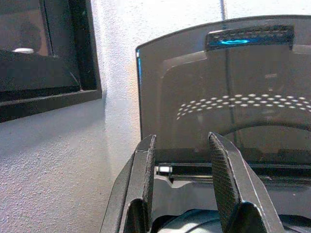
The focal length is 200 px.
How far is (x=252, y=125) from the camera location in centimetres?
39.6

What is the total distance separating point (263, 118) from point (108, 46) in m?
0.440

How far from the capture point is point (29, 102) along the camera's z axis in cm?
32.5

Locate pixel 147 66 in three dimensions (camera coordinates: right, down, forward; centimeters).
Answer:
(-1.5, -10.4, 41.2)

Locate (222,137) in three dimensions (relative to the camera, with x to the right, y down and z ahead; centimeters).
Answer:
(3.3, 1.0, 9.9)

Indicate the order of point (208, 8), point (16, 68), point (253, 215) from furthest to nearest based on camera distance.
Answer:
point (208, 8) > point (16, 68) > point (253, 215)

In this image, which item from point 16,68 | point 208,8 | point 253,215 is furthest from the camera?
point 208,8

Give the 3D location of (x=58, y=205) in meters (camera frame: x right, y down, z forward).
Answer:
(-0.193, 0.178, 0.399)

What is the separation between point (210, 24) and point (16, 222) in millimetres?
464

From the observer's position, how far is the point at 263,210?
63 mm

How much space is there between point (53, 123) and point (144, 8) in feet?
1.236

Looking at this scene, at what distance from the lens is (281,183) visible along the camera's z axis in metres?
0.376

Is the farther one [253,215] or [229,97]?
[229,97]

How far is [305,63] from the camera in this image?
35.3 cm

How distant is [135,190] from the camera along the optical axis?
72 millimetres

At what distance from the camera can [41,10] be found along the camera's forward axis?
0.434m

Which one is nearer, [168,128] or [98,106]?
[168,128]

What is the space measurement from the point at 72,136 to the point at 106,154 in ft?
0.611

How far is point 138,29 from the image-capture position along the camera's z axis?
1.792 ft

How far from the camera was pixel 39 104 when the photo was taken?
347mm

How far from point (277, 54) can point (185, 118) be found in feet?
0.674

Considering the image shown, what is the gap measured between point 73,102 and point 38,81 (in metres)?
0.078

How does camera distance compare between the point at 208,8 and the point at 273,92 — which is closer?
the point at 273,92
